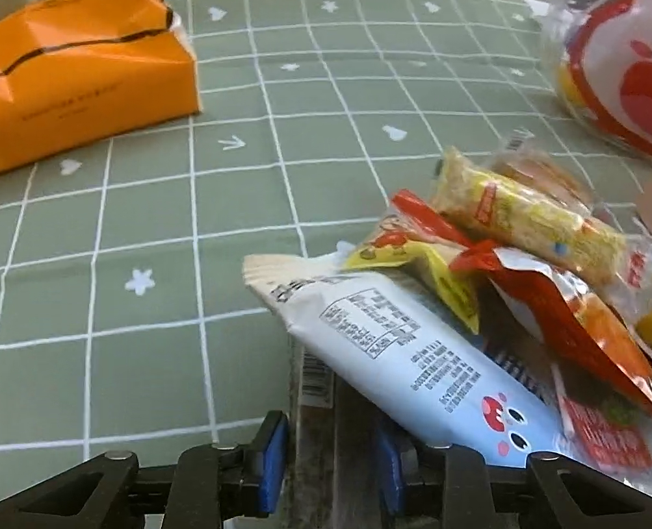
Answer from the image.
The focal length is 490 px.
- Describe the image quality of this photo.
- The scene is evenly lit but somewhat soft, with fine print hard to read.
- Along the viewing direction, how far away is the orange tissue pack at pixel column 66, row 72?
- Around 0.220 m.
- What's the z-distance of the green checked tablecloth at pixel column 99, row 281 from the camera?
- Looks like 0.199 m.
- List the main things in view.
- Snack packets, orange package, clear rounded container, green checked cloth, black gripper
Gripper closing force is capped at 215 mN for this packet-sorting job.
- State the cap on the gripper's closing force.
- 215 mN
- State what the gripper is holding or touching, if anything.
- Unclear; its jaws are around the snack packets
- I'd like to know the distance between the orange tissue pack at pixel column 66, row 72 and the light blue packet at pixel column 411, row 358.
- I get 0.228 m.
